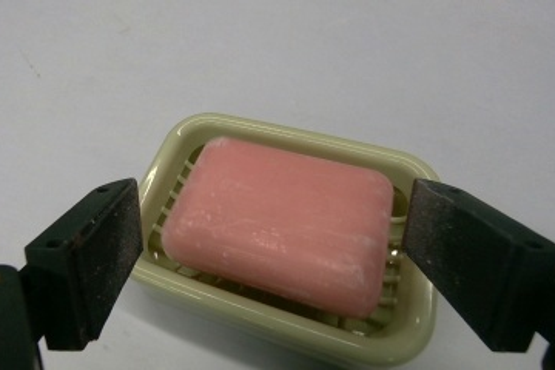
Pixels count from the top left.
How far back from the lens is the pink rectangular soap bar? Roughly is fine. Say it as you would aloud.
=> one hundred seventeen millimetres
Is the breadth of the pink rectangular soap bar smaller than 26 millimetres?
=> no
Could you tell me how far apart the soap dish seen at (383, 339) and the pink rectangular soap bar seen at (278, 224) really are? Roughly is fine. Say it as you would aloud.
=> fifty millimetres
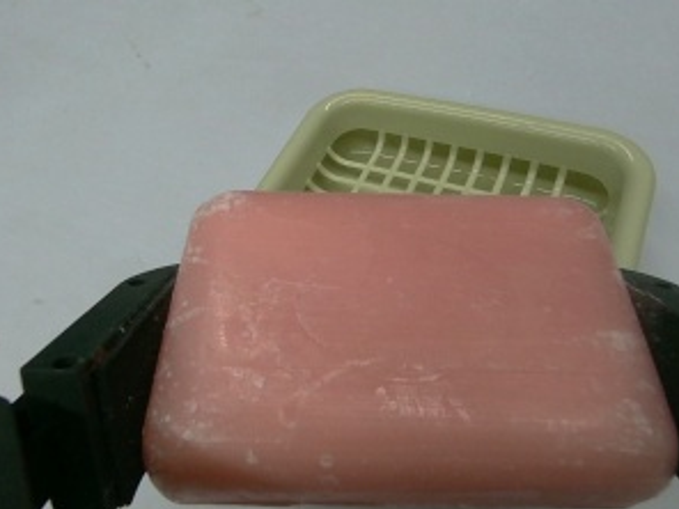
How far back from the lens is the soap dish? Roughly is fine. Say it as you would aloud.
=> one hundred ninety-seven millimetres
Could you tell me how far apart the pink rectangular soap bar seen at (407, 361) and the soap dish seen at (379, 143) really are? Roughly is fine. Say it as you would aloud.
=> one hundred forty-three millimetres
